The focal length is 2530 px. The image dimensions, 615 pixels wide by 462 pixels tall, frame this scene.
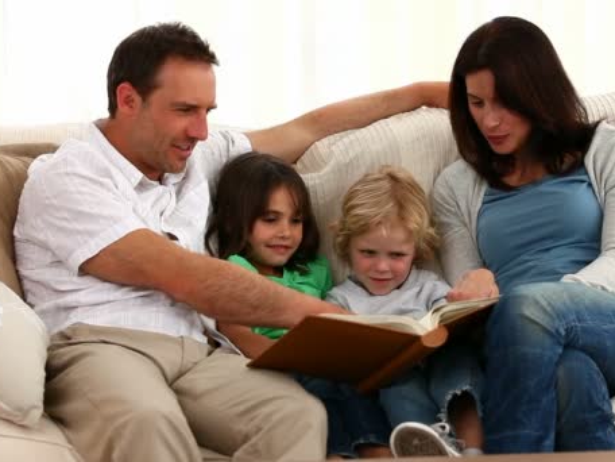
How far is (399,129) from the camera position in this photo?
577 cm

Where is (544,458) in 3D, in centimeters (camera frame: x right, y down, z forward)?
(27, 26, 288)

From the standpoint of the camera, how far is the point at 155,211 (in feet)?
16.3

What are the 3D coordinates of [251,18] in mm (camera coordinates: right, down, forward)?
(-185, -703, 8387)

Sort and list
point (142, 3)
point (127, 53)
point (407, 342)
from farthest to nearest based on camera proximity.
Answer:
point (142, 3), point (127, 53), point (407, 342)

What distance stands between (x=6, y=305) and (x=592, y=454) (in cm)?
146

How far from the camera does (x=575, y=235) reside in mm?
5214

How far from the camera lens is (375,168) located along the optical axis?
5.65 metres

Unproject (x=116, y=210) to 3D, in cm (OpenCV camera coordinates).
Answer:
(-35, -4, 465)

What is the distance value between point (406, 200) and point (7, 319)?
1.33 m

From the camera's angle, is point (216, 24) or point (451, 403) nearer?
point (451, 403)

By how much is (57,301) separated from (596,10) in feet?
13.9

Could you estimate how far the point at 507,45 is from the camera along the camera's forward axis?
5.33m

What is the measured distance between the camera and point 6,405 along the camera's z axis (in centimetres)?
396

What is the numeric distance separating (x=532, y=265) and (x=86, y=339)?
1.05m

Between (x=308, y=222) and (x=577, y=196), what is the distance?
0.61m

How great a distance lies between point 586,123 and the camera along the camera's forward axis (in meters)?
5.45

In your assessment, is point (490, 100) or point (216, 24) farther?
point (216, 24)

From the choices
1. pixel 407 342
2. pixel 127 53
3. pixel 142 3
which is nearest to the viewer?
pixel 407 342

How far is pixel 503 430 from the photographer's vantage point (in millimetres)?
4276

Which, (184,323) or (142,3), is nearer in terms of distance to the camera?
(184,323)

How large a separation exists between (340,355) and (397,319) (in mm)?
237

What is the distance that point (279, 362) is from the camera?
14.6 ft
